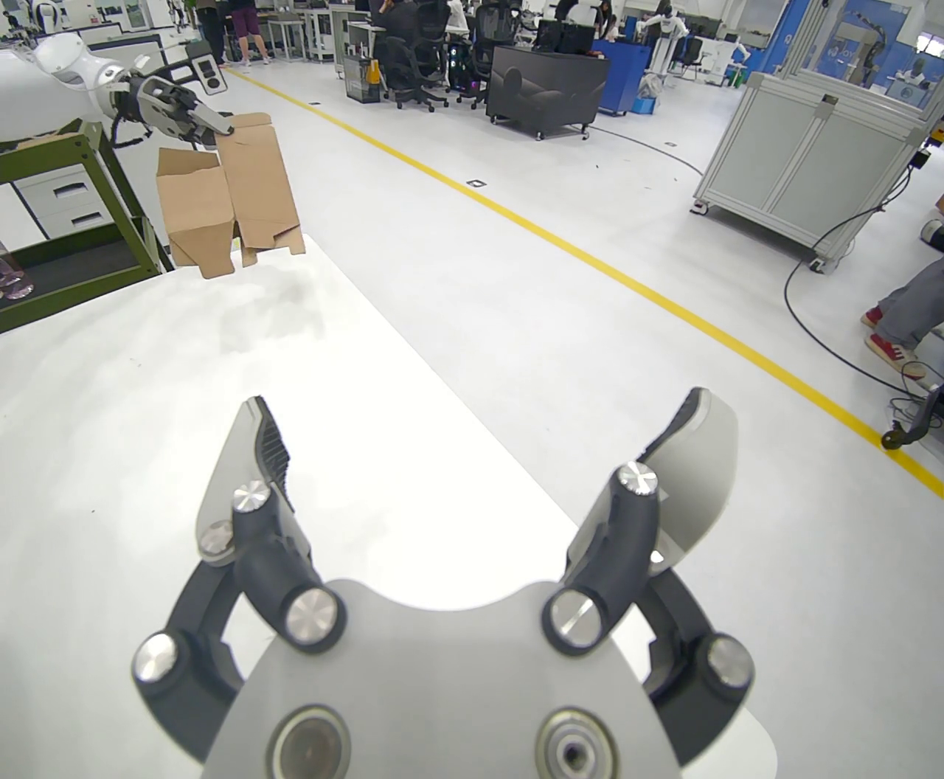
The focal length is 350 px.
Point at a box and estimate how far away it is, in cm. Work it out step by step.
Pixel: (214, 198)
Opposite edges: (163, 213), (287, 179)
Size in pixels = √((287 − 163)² + (213 − 179)²) = 129 px
Physical size ≈ 16.4 cm
Distance from the camera = focal length × physical size ÷ size in pixels = 350 × 16.4 ÷ 129 = 44.5 cm
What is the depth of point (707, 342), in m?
1.594
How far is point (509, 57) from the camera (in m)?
2.813
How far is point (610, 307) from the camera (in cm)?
169.1
